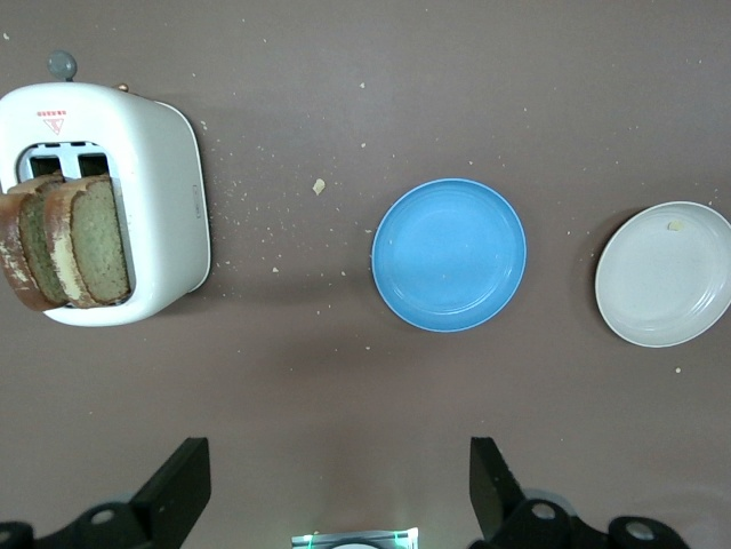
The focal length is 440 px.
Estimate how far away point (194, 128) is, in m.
0.539
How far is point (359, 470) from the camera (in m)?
0.656
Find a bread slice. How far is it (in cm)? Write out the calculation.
Pixel: (82, 225)
Edge pixels: (73, 182), (95, 306)
Apparent span = √((95 - 73)² + (306 - 182)²) = 126 px
Physical span ≈ 10.3 cm
Depth = focal length · physical span / apparent span = 440 · 10.3 / 126 = 36.0 cm
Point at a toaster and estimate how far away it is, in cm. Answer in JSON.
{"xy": [77, 128], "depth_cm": 38.3}
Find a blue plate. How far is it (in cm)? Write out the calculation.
Pixel: (450, 240)
Edge pixels: (372, 255), (525, 255)
Apparent span = 525 - 372 = 153 px
Physical span ≈ 19.9 cm
Depth = focal length · physical span / apparent span = 440 · 19.9 / 153 = 57.2 cm
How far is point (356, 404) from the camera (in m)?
0.631
